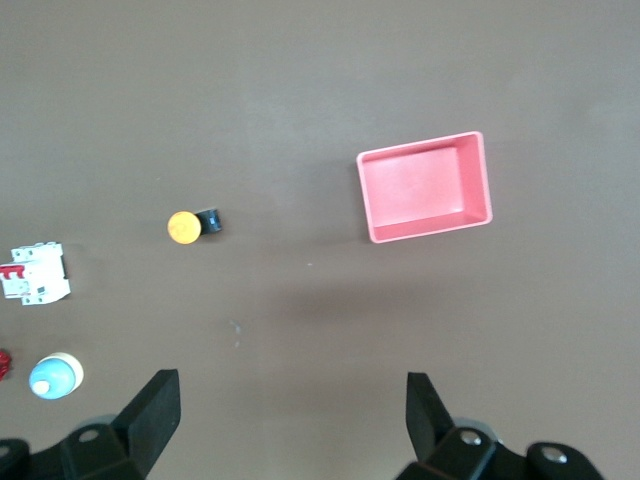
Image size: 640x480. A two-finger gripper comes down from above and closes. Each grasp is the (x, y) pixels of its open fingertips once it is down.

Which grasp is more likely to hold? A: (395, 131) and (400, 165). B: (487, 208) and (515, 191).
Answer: A

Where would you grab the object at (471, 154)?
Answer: [[426, 216], [430, 238]]

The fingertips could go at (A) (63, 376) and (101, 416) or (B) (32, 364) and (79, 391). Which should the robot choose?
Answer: B

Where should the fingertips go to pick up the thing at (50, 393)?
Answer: [[39, 353], [76, 396]]

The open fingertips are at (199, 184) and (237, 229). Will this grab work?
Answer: No

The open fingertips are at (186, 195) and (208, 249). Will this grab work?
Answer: Yes

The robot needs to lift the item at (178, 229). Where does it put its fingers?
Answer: [[184, 202], [201, 246]]

